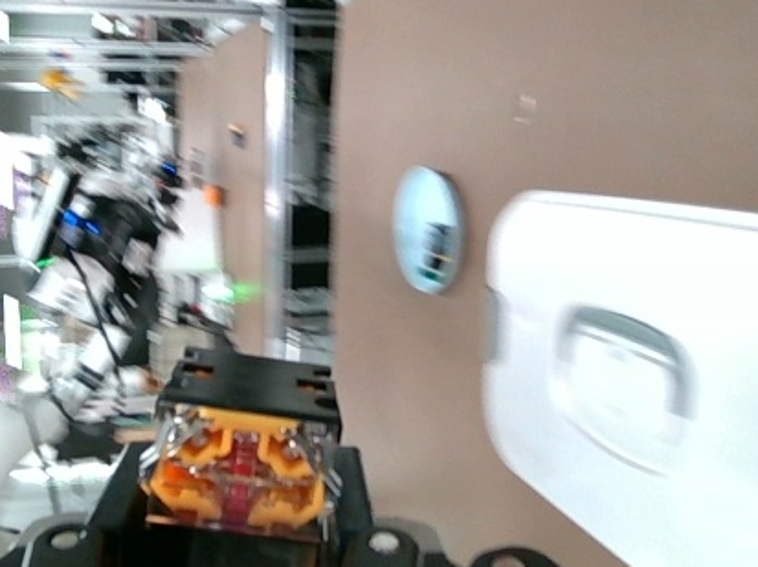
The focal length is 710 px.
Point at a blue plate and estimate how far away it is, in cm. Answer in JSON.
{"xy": [428, 230], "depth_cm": 105.2}
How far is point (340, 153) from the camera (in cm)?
147.7
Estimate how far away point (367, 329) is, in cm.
134.6
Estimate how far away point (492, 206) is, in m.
0.906
